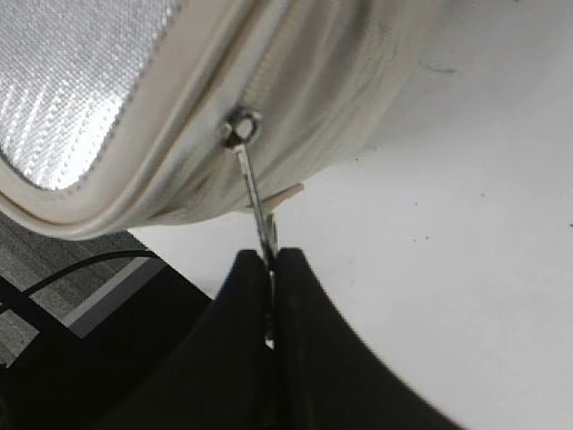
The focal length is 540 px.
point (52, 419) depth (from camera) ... 43.7cm
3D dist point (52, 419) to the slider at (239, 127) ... 40.2cm
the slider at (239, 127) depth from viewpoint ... 12.1cm
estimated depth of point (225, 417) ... 6.6cm
